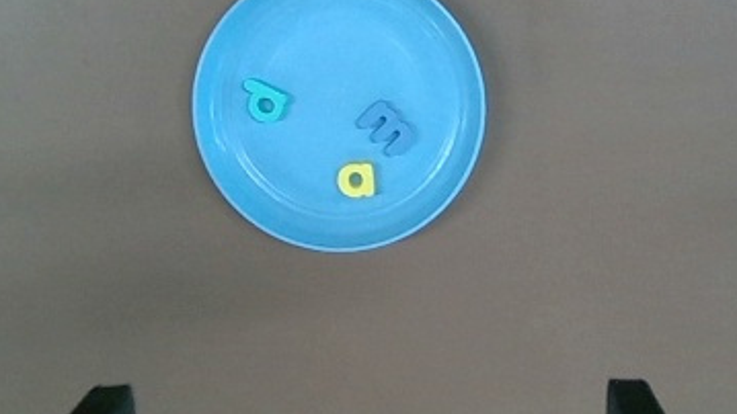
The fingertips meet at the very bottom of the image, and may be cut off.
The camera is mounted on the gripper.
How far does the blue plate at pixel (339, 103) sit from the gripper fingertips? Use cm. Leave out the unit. 40.2
